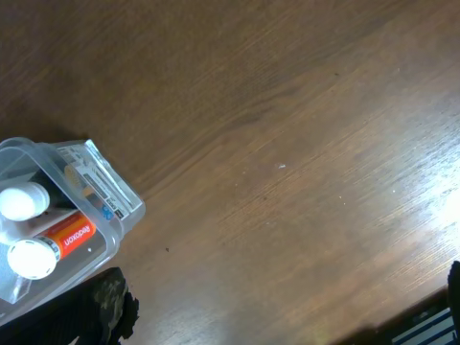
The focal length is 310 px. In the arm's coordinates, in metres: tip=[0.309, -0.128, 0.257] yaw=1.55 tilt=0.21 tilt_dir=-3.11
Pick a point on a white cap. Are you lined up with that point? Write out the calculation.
White cap: pixel (23, 200)
Spot straight below the gripper: (278, 151)
Error right in the picture ≈ -0.208 m
Error up in the picture ≈ -0.025 m
Picture right, in the arm's axes = (cos(yaw), sin(yaw)) = (cos(1.55), sin(1.55)) = (0.021, 1.000)
Picture up, in the arm's axes = (-sin(yaw), cos(yaw)) = (-1.000, 0.021)
Move = error right × picture right + error up × picture up = -0.208 × (0.021, 1.000) + (-0.025) × (-1.000, 0.021) = (0.021, -0.209) m
New position = tip + move = (0.309, -0.128) + (0.021, -0.209) = (0.330, -0.337) m
Distance to move = √(0.021² + (-0.209)²) = 0.210 m
Lined up (within 0.02 m)? 0.210 ≥ 0.02, so no
